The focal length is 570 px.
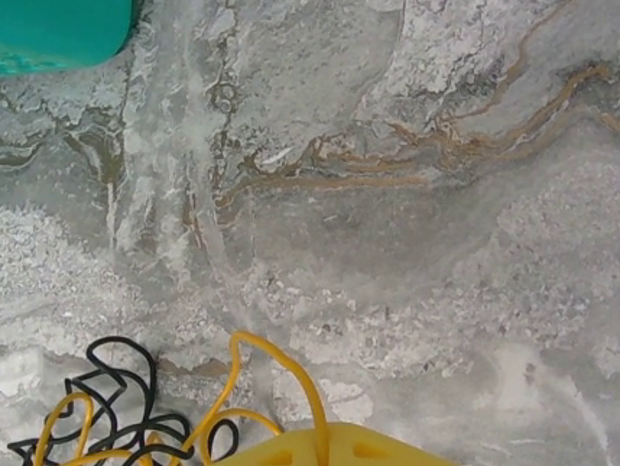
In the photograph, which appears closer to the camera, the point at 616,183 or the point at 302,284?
the point at 616,183

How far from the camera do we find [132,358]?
18.7cm

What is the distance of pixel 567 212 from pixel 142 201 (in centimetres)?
13.1

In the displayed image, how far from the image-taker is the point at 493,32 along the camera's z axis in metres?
0.15

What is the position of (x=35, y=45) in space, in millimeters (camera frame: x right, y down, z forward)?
(-78, -53, 161)

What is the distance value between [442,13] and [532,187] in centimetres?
5.6

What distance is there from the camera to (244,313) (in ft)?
0.57

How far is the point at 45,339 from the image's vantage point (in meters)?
0.20

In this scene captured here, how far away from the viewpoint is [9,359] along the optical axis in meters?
0.21

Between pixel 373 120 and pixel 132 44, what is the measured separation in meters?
0.09

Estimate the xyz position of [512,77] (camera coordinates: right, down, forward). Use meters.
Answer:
(0.055, -0.042, 0.152)

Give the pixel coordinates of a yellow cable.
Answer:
(310, 385)

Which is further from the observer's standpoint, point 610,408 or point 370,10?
point 370,10

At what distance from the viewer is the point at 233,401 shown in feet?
0.57

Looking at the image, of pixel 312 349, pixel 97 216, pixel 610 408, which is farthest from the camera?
pixel 97 216

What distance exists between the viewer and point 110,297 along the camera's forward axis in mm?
192

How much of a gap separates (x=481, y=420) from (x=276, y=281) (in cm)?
7.0

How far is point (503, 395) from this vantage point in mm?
146
